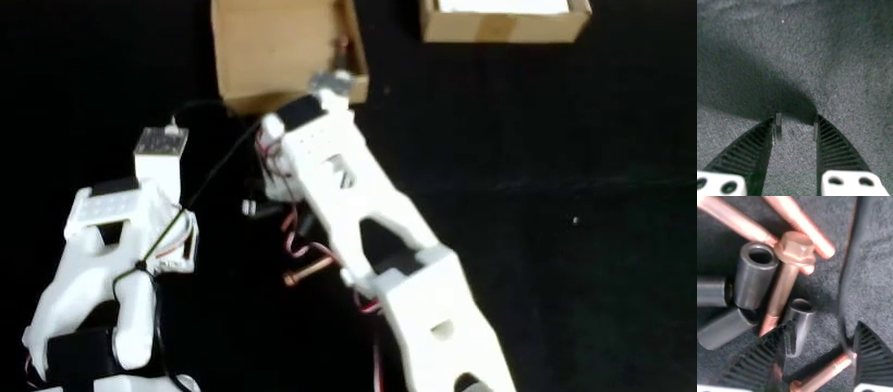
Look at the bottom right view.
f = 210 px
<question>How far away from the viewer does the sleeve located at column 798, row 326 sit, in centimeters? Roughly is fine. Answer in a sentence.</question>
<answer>From the viewpoint of this photo, the sleeve located at column 798, row 326 is 13 centimeters away.</answer>
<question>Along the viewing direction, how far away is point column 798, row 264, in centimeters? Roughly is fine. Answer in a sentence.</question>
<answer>The distance between the lens and point column 798, row 264 is 11 centimeters.</answer>
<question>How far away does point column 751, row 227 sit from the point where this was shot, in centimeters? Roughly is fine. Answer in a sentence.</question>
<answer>Measured from the camera, point column 751, row 227 is 11 centimeters away.</answer>
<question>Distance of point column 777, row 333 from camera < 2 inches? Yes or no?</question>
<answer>No</answer>
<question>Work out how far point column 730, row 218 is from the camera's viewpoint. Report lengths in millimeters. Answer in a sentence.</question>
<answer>The estimated depth of point column 730, row 218 from the camera is 108 millimeters.</answer>
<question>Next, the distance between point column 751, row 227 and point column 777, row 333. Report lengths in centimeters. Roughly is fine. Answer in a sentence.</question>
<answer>Going straight from point column 751, row 227 to point column 777, row 333 covers 6 centimeters.</answer>
